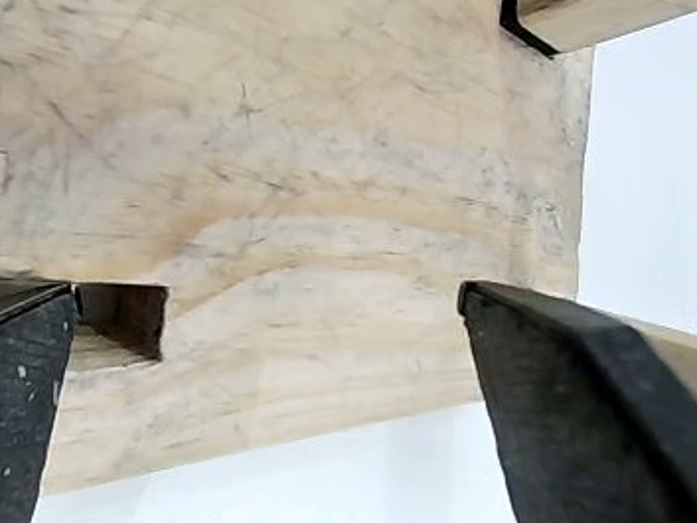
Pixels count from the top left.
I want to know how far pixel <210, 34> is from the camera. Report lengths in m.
About 0.108 m
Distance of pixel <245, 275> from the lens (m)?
About 0.118 m
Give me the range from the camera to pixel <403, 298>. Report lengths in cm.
About 15.6 cm
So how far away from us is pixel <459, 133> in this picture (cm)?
About 17.1 cm
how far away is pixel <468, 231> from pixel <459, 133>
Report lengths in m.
About 0.028 m
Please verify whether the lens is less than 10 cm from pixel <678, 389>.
Yep
